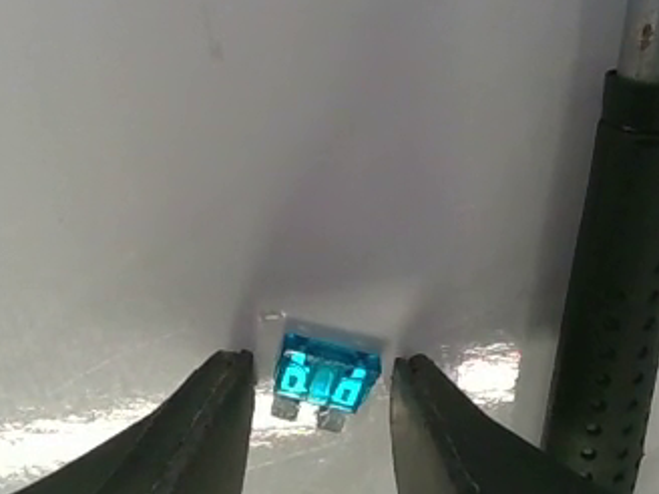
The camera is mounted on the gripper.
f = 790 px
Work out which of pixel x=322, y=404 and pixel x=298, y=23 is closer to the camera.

Pixel x=298, y=23

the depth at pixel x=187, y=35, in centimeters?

Approximately 12.6 centimetres

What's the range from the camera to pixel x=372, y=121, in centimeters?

Approximately 13.2 centimetres

